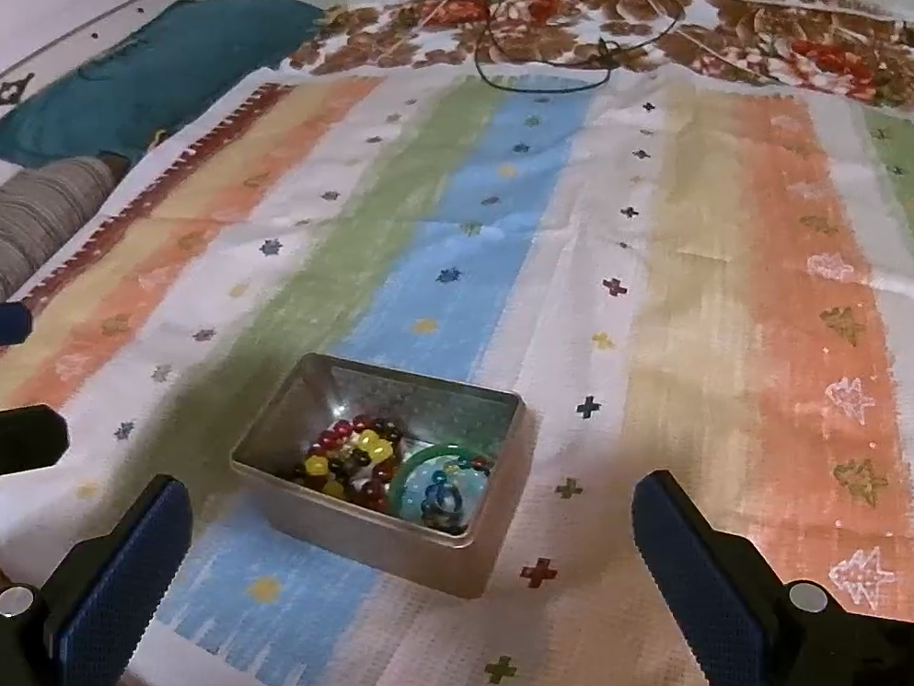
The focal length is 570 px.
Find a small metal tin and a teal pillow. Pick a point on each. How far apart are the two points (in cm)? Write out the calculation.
Small metal tin: pixel (322, 390), depth ≈ 35.9 cm
Teal pillow: pixel (174, 66), depth ≈ 86.6 cm
Gap across the image ≈ 63.4 cm
Depth gap = 86.6 − 35.9 = 50.7 cm
Distance = √(gap across the image² + depth gap²) = √(63.4² + 50.7²) = 81.2 cm
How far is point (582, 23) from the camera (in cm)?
84.4
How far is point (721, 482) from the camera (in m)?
0.287
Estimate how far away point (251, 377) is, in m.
0.422
